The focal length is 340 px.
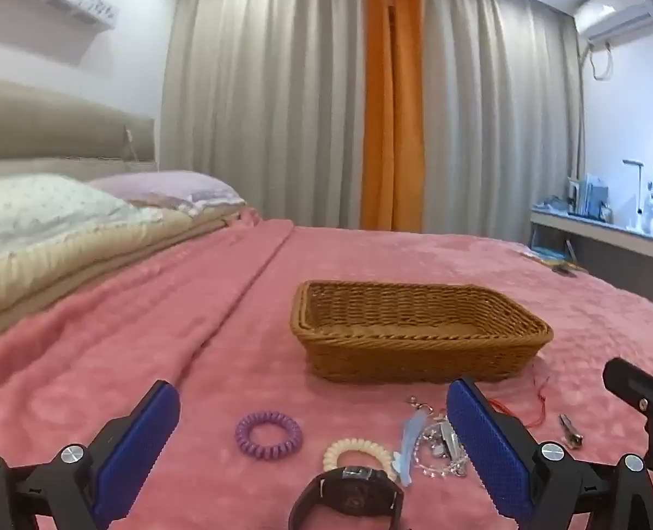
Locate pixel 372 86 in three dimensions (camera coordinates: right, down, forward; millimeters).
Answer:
(306, -1169, 1956)

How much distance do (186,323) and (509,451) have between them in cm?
40.0

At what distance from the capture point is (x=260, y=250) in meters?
0.89

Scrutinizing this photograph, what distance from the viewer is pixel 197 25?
6.017 ft

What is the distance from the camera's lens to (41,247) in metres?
0.34

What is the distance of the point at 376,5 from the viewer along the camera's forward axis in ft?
5.94

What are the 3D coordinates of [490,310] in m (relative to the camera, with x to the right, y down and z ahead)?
(0.234, 0.061, 0.433)

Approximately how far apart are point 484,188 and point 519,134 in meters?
0.52

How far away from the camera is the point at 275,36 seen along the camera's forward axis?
187.5 cm

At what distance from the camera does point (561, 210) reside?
1852 millimetres

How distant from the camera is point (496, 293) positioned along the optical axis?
1.428 ft

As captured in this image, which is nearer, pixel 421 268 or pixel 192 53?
pixel 421 268

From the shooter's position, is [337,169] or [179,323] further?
[337,169]

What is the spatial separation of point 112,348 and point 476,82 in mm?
2495

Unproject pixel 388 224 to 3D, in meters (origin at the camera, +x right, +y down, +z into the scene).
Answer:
(0.397, -0.264, 2.124)

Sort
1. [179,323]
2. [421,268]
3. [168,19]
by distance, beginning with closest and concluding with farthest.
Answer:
[179,323], [421,268], [168,19]

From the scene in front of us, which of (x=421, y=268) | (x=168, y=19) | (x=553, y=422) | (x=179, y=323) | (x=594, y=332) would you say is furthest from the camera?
(x=168, y=19)

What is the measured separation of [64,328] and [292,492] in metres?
0.32

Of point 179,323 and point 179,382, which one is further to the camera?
point 179,323

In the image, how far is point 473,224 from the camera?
213.9cm

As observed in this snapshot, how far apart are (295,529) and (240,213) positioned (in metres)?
1.37

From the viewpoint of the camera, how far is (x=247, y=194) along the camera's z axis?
2106 millimetres

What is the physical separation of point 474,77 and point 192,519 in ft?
8.46
